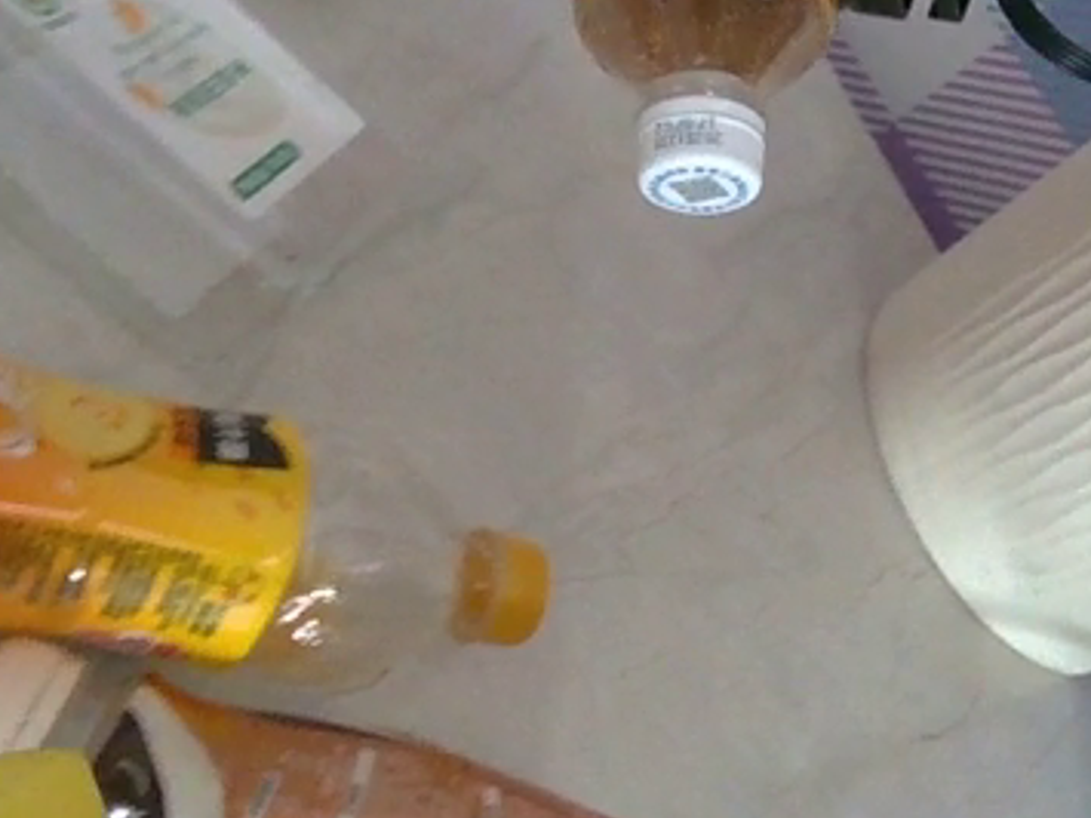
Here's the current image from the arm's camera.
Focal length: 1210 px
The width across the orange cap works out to 0.025 meters.
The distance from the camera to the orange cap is 0.324 meters.
